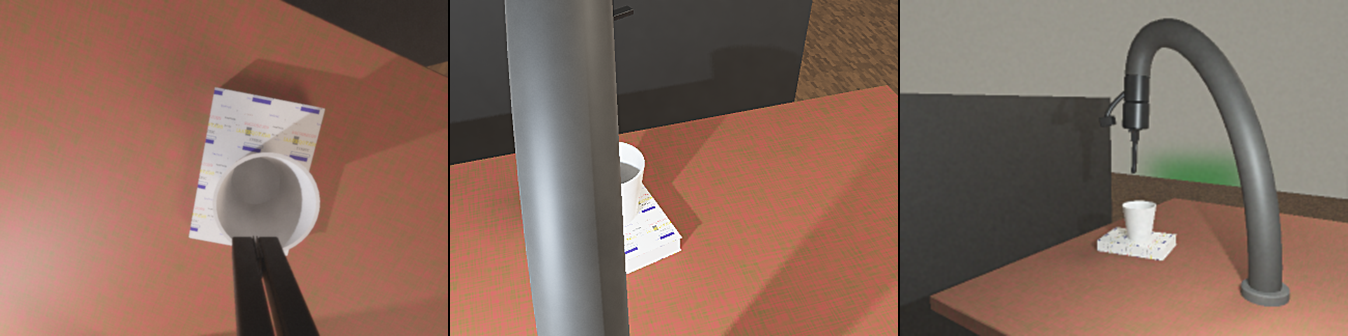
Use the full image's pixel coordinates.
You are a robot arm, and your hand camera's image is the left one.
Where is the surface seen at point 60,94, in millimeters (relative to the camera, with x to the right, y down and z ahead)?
(-193, -86, 307)

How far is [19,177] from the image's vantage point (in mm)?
327

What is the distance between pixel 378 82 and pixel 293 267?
250 mm

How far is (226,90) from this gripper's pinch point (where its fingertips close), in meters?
0.194

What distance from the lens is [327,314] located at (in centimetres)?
35.6

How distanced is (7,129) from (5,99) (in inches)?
1.44

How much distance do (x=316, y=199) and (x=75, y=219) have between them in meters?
0.299

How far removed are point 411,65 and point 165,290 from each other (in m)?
0.411

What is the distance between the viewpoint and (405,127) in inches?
12.06

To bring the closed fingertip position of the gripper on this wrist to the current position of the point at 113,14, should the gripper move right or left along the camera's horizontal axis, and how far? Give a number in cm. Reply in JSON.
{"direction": "left", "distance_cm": 13.7}

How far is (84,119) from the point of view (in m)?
0.312

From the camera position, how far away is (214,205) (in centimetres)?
21.0

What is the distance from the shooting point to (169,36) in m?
0.292

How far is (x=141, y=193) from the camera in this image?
328 mm

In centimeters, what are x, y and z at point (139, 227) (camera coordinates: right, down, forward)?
(-11.0, 7.8, 33.7)

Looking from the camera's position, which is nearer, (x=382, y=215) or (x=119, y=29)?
(x=119, y=29)

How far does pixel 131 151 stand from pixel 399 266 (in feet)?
1.235

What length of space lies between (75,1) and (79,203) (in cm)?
23.5

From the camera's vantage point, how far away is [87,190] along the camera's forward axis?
1.078 feet

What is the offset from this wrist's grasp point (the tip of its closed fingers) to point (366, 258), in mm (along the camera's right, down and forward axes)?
(171, 81, 216)

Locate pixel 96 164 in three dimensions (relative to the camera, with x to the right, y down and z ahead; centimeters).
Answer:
(-15.8, -0.4, 32.2)

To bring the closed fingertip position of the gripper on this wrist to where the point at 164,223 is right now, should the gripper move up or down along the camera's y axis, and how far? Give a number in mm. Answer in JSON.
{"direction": "down", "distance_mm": 34}

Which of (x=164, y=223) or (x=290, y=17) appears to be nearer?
(x=290, y=17)

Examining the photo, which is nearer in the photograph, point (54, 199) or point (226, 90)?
point (226, 90)

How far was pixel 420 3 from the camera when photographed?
675 millimetres
